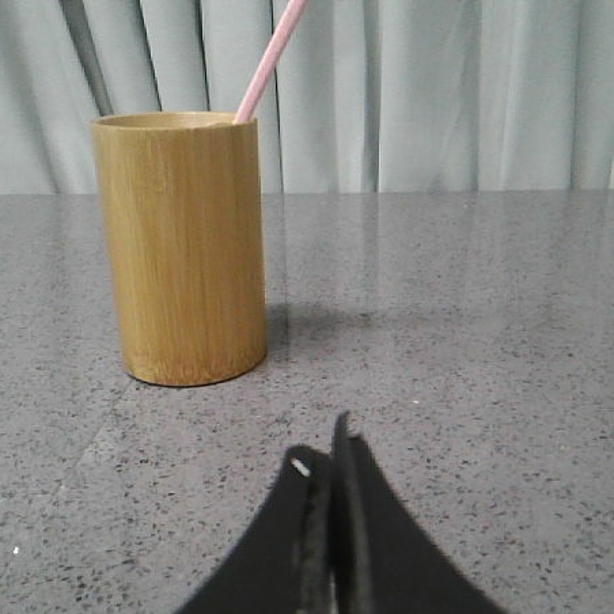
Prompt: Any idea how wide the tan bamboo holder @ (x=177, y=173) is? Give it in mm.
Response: roughly 76 mm

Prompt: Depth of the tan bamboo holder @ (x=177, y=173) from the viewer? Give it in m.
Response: roughly 0.306 m

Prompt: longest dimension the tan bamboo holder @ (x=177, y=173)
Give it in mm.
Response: roughly 148 mm

